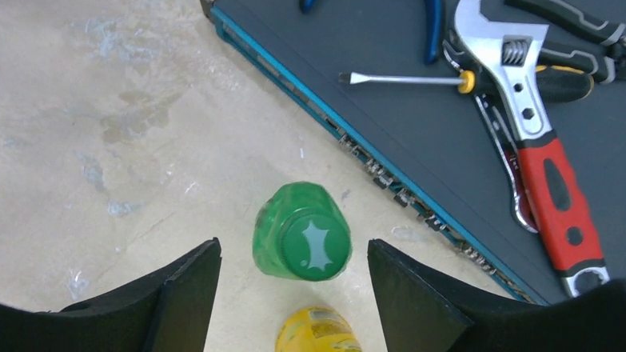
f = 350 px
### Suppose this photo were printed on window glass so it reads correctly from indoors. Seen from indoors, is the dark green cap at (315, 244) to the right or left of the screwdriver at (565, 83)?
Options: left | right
left

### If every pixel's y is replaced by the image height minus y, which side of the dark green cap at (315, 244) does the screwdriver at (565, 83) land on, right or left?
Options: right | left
right

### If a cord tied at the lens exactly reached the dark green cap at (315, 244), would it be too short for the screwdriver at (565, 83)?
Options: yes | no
yes

